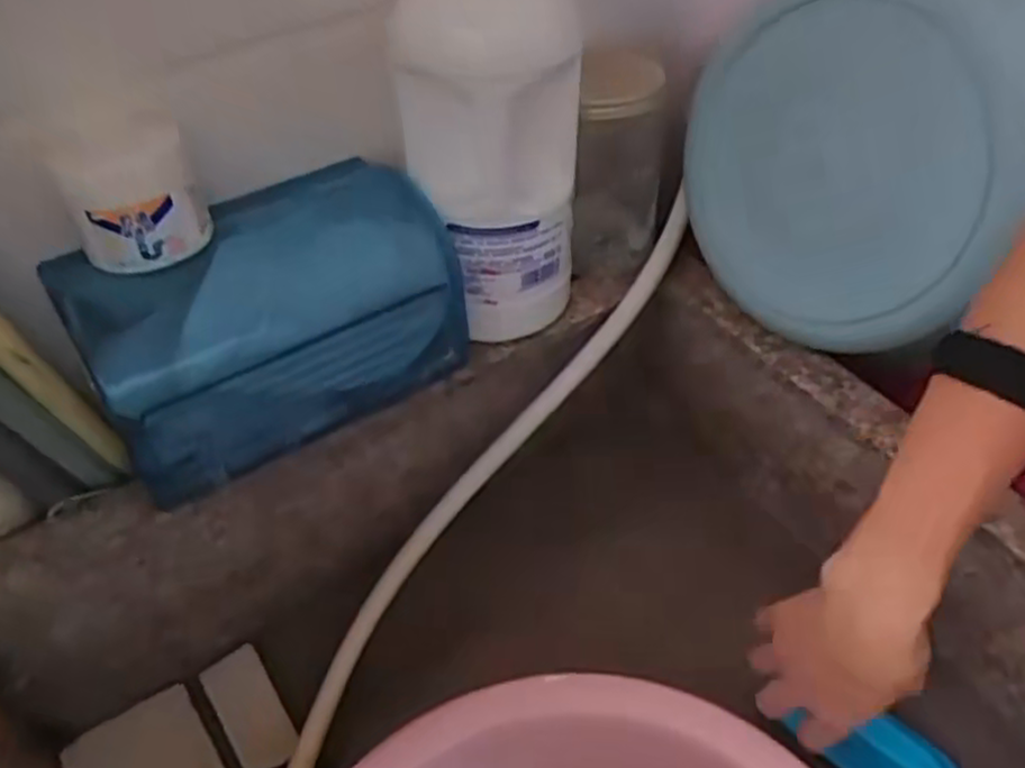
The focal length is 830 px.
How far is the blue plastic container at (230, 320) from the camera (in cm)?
52.7
